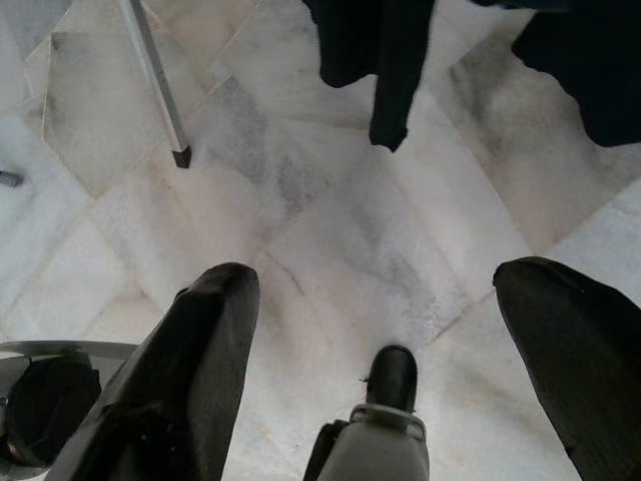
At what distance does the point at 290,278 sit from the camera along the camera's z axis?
66.2 centimetres

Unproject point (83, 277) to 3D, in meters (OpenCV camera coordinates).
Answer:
(-0.423, 0.074, 0.724)

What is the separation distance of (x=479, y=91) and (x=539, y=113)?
9.8 centimetres

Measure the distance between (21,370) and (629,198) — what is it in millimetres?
772

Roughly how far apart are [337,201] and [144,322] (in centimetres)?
39.0

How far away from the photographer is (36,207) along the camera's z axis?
751 mm

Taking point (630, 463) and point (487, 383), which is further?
point (487, 383)

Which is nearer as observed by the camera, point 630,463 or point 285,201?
point 630,463

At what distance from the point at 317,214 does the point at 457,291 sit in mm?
248

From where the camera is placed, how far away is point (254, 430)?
652mm

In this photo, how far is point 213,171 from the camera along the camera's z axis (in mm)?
697

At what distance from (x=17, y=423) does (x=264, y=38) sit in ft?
2.12

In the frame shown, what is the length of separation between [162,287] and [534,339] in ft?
2.27

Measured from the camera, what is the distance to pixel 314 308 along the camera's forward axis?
0.65 meters

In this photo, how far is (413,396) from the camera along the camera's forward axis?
1.944ft

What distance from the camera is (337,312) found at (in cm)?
64.5

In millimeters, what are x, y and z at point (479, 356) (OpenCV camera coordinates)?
(241, 181, 606)

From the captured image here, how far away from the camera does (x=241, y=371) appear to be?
0.292 ft

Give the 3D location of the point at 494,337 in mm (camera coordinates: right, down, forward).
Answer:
(263, 153, 606)

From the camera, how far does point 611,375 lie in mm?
63
